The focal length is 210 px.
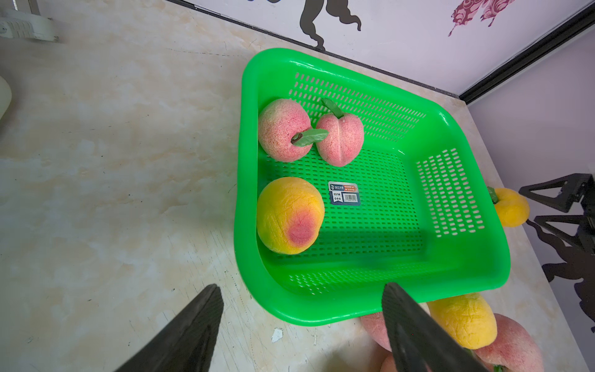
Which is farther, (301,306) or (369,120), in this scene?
(369,120)

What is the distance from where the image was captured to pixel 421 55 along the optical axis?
0.540 m

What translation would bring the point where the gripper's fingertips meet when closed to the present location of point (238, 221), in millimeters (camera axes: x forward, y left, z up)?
(59, 45, 21)

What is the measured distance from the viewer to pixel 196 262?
0.217 m

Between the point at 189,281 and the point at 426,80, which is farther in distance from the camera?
the point at 426,80

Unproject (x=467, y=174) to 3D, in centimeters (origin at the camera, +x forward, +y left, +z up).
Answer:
(33.1, -26.8, 0.7)

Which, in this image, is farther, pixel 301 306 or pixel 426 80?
pixel 426 80

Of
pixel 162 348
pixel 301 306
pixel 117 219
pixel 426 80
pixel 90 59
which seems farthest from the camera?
pixel 426 80

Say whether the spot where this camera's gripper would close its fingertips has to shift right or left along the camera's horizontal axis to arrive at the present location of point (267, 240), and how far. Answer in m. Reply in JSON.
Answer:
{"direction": "left", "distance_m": 0.031}

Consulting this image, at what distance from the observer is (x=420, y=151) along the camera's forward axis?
39.5 centimetres

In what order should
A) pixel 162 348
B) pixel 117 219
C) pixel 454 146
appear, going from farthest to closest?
pixel 454 146 > pixel 117 219 > pixel 162 348

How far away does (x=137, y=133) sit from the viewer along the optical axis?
9.32 inches

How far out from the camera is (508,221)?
1.435 feet

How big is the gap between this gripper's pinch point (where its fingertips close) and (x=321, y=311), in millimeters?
74

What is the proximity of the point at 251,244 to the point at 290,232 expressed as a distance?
0.050 metres

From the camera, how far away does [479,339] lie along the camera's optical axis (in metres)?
0.250

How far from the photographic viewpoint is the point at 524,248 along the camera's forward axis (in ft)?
1.622

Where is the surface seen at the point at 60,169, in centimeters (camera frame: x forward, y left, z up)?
(19.8, 22.7, 0.9)

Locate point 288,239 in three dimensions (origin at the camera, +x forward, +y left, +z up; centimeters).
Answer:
(19.6, 1.0, -5.3)

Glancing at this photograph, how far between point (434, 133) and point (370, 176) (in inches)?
5.46

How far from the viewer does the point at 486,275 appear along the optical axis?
0.256m

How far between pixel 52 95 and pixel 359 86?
349mm

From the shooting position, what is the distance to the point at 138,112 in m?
0.245

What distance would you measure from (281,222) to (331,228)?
0.117 metres

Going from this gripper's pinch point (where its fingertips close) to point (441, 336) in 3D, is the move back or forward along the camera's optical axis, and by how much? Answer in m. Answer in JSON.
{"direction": "back", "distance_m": 0.031}

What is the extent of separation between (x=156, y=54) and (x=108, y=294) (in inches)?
10.71

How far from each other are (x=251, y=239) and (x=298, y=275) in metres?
0.098
